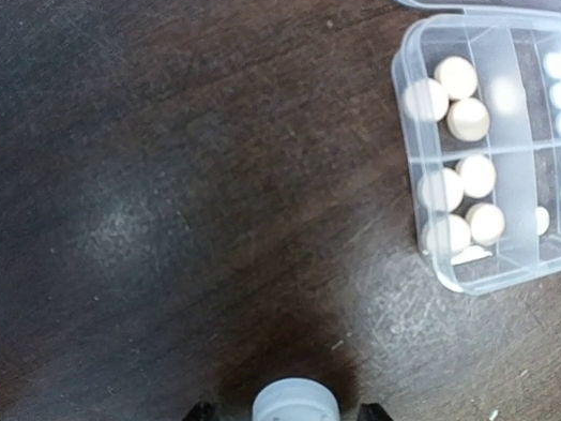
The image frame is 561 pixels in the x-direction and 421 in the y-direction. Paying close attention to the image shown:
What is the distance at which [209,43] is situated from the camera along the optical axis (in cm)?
8.5

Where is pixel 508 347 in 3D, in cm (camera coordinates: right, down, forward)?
(7.4, 4.3, 9.5)

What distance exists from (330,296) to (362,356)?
2.1cm

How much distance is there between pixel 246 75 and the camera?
8.6cm

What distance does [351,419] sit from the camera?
98 mm

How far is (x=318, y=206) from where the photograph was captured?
0.090 meters

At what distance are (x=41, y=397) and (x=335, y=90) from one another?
5.55 inches

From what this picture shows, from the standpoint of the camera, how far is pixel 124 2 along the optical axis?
0.084m

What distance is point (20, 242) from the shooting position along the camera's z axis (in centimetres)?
9.2

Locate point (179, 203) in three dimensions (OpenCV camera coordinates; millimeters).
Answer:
(-26, -2, 90)

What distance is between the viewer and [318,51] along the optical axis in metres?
0.085

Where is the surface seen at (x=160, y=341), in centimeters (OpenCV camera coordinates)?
(-3.5, 3.7, 9.5)

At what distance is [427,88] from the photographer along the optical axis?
0.069 metres

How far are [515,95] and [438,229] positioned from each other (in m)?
0.042

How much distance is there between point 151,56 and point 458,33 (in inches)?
3.13

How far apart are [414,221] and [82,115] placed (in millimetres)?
94

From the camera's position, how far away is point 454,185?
0.276 ft

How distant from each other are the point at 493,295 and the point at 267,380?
0.072m
